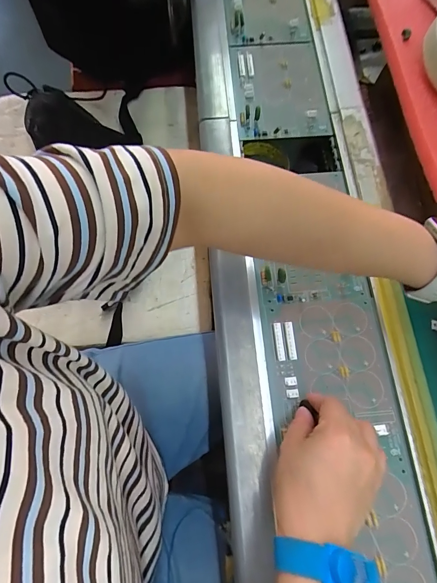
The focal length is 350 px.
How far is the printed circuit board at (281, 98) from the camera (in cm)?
48.4
